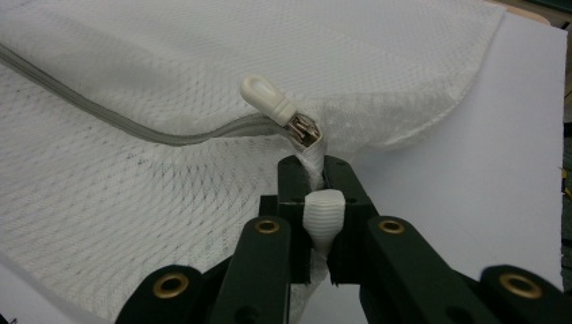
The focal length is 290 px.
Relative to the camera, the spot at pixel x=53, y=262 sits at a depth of 131 mm.
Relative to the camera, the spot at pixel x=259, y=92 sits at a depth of 88 mm.
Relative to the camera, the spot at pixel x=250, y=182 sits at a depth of 151 mm.
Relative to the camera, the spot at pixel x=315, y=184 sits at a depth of 98 mm.
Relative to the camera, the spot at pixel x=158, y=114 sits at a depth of 190 mm.
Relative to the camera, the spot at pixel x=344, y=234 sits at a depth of 77 mm.
